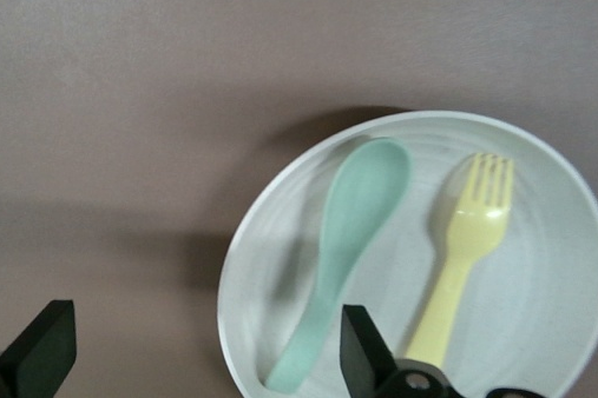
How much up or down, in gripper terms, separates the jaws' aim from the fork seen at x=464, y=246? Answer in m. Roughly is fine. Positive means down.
-0.01
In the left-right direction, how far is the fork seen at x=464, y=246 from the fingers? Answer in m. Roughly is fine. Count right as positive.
0.13
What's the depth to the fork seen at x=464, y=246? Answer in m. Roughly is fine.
0.24
